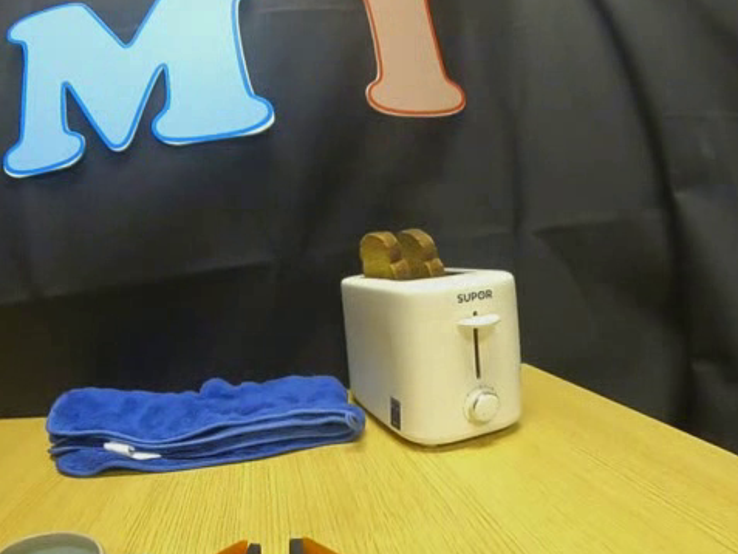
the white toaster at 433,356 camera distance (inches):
16.7
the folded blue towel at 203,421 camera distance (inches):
17.8
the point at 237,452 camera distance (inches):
17.0
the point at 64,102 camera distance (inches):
22.1
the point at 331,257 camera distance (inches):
26.2
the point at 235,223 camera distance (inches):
24.6
